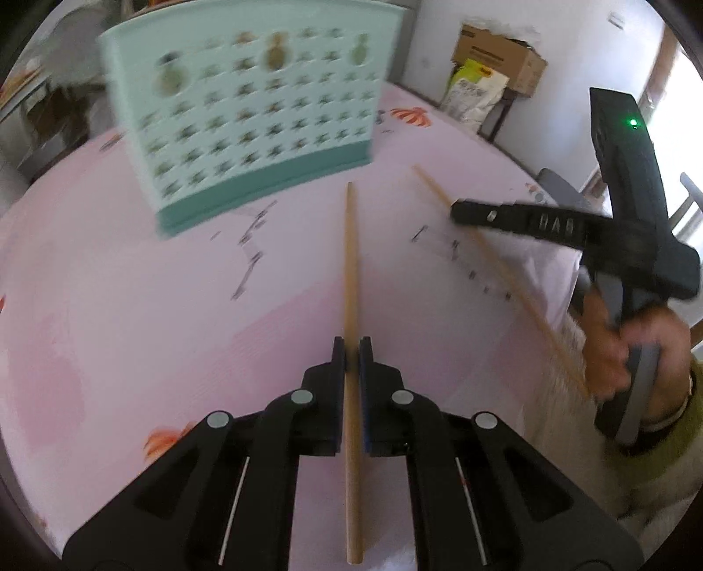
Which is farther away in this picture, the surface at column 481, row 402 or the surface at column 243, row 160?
surface at column 243, row 160
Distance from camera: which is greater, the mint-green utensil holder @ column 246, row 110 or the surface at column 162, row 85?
mint-green utensil holder @ column 246, row 110
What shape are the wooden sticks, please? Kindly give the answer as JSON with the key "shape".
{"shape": "long, thin and straight"}
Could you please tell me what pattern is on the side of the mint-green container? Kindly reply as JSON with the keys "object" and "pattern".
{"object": "mint-green container", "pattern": "rows of small star-like shapes with pineapple motifs"}
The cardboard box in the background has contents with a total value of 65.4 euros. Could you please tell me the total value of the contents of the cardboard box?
65.4 euros
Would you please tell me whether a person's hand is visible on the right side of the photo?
Yes, a person's hand is visible on the right side.
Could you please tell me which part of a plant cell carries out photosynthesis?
The chloroplast
